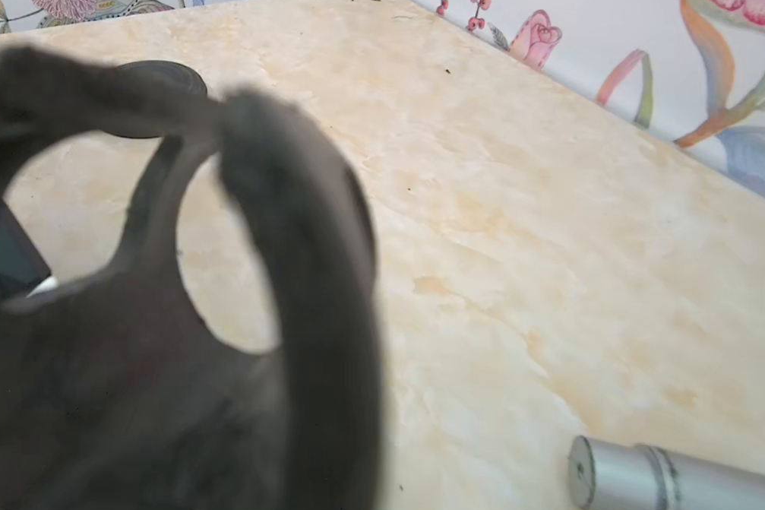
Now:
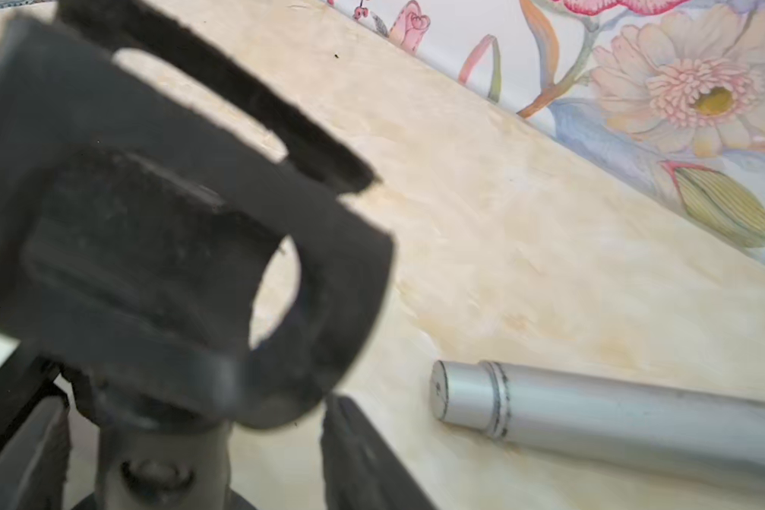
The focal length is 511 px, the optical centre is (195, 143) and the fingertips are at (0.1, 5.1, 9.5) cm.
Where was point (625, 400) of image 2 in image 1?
out of view
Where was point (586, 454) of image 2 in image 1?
out of view
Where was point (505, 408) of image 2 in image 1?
[674, 509]
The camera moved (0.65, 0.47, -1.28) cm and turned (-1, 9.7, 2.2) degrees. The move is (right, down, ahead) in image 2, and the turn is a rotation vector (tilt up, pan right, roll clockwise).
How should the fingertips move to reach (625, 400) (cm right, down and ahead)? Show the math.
Same point in image 1: out of view, so can't triangulate
Estimated depth ≈ 22.7 cm
Right of the camera ≈ 19.2 cm
Down from the camera ≈ 10.7 cm
Offset = (right, down, depth) − fingertips = (19.2, 10.7, 22.7) − (0.1, 5.1, 9.5) = (19.1, 5.6, 13.2) cm
Between the fingers? no
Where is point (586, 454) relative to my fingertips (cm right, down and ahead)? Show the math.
Same point in image 1: out of view, so can't triangulate
Estimated depth ≈ 22.4 cm
Right of the camera ≈ 17.2 cm
Down from the camera ≈ 12.8 cm
Offset = (right, down, depth) − fingertips = (17.2, 12.8, 22.4) − (0.1, 5.1, 9.5) = (17.1, 7.7, 12.9) cm
Between the fingers? no
